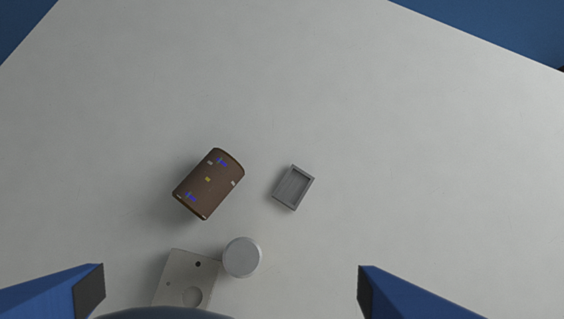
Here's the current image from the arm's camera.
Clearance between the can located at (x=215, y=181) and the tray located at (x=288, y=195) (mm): 63 mm
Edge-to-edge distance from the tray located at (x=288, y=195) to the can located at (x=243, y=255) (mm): 90 mm
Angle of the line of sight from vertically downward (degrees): 19°
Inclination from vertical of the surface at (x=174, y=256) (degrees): 90°
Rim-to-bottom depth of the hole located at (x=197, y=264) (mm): 10 mm
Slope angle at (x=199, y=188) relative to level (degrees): 3°
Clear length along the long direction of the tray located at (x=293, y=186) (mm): 61 mm
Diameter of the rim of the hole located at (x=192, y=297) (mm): 32 mm
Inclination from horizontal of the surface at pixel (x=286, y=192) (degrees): 0°
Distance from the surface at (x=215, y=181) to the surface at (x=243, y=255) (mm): 139 mm
